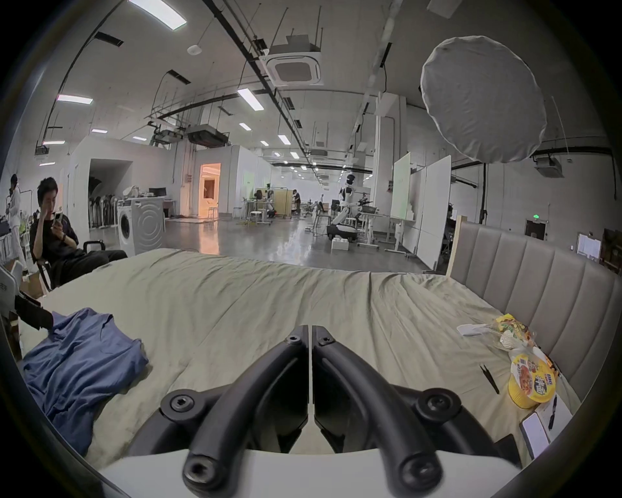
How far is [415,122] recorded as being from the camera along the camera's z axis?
16.734 ft

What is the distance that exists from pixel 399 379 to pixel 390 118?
273.17 inches

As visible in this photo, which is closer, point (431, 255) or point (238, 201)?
point (431, 255)

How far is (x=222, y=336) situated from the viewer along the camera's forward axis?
0.39 meters

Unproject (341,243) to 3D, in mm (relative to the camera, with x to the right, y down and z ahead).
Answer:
(572, -117, 3402)

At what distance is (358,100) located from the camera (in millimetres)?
4899

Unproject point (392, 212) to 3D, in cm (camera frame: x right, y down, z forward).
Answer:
(192.8, -86.9, 406.7)

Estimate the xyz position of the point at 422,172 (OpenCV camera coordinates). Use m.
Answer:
(2.187, -1.499, 2.990)

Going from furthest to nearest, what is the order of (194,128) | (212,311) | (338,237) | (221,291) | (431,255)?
(194,128) → (338,237) → (431,255) → (221,291) → (212,311)

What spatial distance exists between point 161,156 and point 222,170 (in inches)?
110.85

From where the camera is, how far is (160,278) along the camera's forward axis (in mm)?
613

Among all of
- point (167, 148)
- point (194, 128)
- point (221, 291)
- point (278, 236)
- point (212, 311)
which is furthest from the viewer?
point (167, 148)

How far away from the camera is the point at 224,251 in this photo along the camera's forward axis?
3.02m

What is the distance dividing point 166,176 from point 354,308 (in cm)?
850.0

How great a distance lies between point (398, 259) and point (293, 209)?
506.9 centimetres

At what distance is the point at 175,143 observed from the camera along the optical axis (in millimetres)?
5359

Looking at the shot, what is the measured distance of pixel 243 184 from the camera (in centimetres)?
680.6

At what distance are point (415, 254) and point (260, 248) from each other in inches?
116.05

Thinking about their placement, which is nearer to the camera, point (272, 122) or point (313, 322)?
point (313, 322)

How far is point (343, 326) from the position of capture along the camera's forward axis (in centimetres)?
49.0

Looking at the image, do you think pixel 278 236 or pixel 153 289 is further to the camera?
pixel 278 236

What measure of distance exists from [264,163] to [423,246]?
7114 millimetres

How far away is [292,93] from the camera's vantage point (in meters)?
5.03
